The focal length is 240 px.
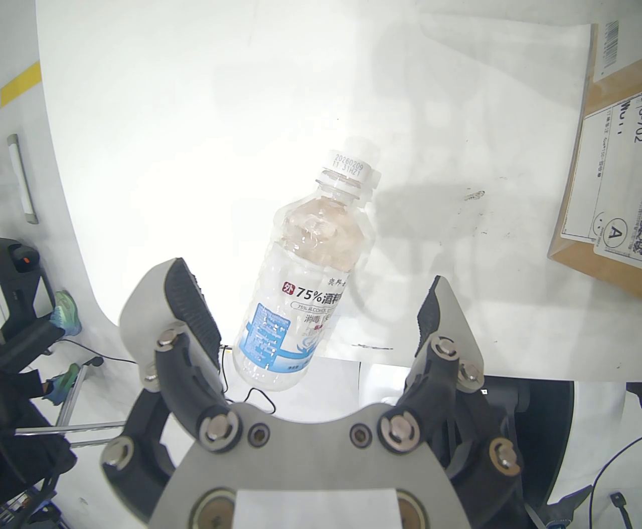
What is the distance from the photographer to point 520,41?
14.5 cm

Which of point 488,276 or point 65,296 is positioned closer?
point 488,276

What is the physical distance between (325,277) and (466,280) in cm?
12.5

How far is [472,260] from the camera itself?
19.2 centimetres

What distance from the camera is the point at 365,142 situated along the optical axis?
186 mm

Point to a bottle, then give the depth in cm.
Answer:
(296, 320), 16.0 cm

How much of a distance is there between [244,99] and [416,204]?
0.539 feet

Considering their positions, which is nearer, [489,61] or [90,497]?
[489,61]

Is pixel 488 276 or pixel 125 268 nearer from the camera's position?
pixel 488 276

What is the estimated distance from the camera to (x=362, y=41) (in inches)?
6.52

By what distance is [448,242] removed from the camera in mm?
193

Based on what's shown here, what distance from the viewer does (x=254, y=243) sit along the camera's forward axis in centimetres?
22.2

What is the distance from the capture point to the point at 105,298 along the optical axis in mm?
299

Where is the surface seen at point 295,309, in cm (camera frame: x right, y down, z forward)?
(-1.1, 2.8, 15.7)

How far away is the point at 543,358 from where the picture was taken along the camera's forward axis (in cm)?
19.3

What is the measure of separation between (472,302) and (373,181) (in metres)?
0.132

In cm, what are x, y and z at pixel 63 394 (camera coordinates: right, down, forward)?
(-143.7, 74.2, 125.8)

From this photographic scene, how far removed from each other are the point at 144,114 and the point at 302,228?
0.200 meters
